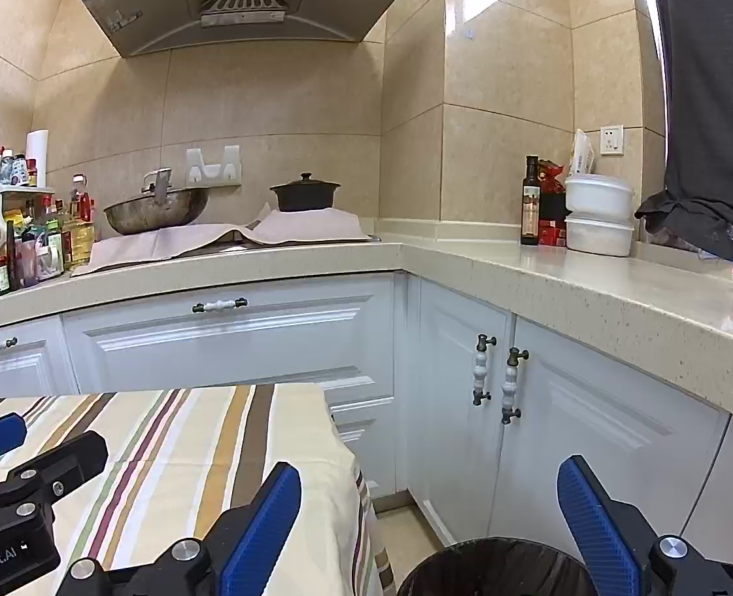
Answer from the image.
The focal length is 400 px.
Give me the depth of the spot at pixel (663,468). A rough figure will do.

~29 centimeters

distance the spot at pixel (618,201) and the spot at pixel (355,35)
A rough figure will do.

~105 centimeters

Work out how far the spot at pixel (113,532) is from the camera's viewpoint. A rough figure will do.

~27 centimeters

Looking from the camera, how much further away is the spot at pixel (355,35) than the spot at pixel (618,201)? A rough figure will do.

~44 centimeters

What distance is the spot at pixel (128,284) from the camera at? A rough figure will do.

~72 centimeters

